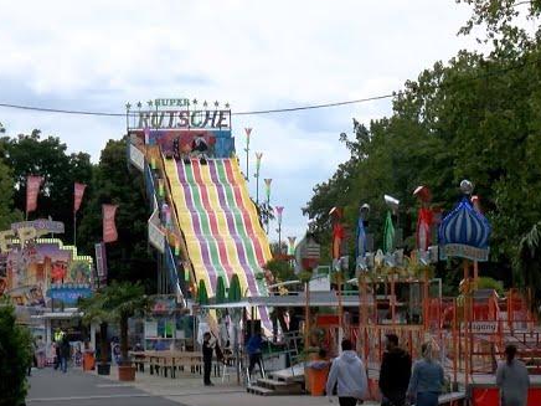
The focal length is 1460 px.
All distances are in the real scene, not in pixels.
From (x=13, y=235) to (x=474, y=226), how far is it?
50.1 m

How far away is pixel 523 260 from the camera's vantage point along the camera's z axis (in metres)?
23.2

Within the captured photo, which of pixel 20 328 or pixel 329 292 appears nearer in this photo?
pixel 20 328

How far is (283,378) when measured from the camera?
111ft

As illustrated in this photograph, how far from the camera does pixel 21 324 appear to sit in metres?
21.9

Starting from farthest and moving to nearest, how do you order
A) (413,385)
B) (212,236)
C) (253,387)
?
(212,236), (253,387), (413,385)

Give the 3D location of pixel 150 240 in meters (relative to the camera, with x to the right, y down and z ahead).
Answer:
(-5.61, 1.74, 68.38)

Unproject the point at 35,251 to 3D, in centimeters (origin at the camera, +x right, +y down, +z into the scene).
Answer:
(-1202, 248, 7445)

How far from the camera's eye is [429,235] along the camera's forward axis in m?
30.3

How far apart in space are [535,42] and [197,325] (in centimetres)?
2829

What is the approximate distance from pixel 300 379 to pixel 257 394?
1130mm

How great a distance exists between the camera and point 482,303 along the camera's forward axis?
36.4 m

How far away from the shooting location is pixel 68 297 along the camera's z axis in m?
68.8

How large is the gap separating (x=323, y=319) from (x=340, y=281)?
412 centimetres

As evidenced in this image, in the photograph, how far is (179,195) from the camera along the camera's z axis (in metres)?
69.1

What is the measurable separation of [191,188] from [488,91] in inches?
1351

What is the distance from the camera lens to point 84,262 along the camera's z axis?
7745cm

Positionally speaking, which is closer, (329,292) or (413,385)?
(413,385)

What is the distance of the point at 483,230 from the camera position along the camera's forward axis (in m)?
25.8

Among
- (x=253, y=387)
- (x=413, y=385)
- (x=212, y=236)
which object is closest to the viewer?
(x=413, y=385)

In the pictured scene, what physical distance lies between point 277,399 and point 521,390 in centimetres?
1276

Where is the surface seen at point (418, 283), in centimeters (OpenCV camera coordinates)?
(329, 179, 3255)

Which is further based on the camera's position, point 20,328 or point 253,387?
point 253,387
